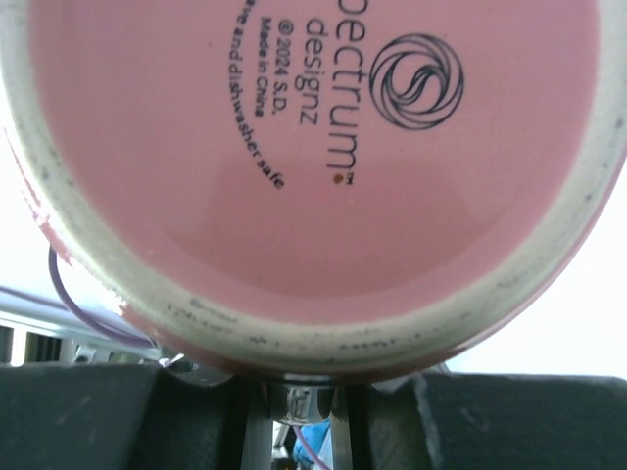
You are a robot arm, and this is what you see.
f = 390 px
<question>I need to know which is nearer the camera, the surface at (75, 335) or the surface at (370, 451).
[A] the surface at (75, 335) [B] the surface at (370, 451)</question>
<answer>[B]</answer>
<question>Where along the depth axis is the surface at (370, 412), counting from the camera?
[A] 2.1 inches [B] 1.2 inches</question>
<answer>[B]</answer>
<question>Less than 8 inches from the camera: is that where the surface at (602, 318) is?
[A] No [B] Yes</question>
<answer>[A]</answer>
